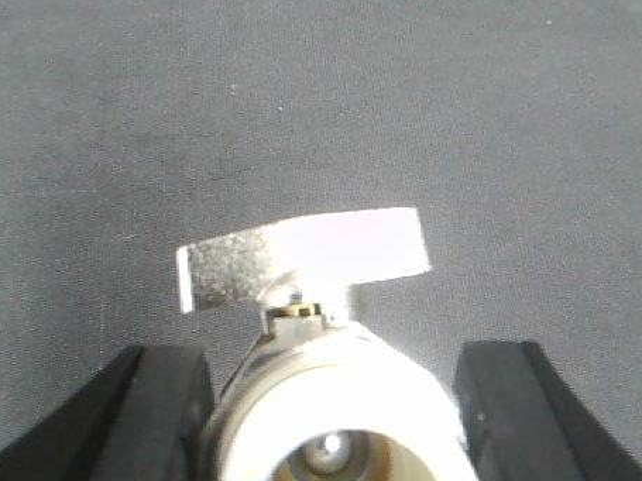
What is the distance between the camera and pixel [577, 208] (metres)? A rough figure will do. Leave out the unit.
0.45
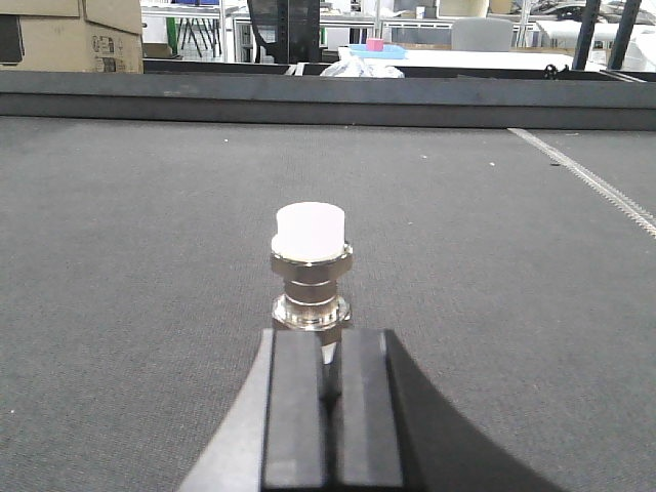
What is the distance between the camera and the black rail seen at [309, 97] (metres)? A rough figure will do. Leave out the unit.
0.87
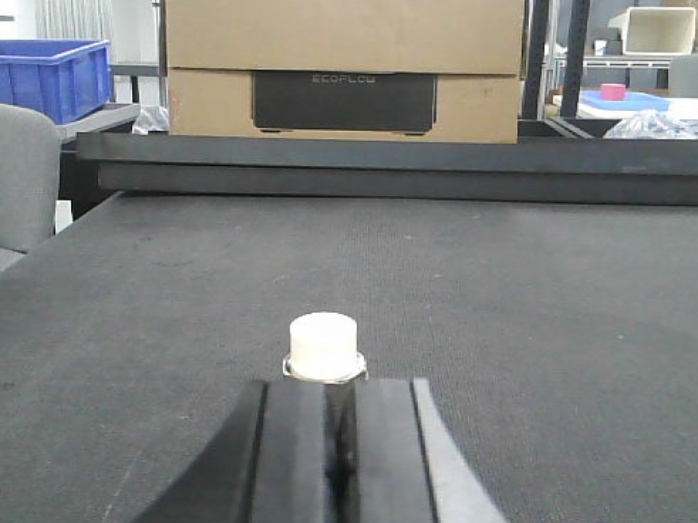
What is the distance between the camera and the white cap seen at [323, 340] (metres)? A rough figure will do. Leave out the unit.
0.32
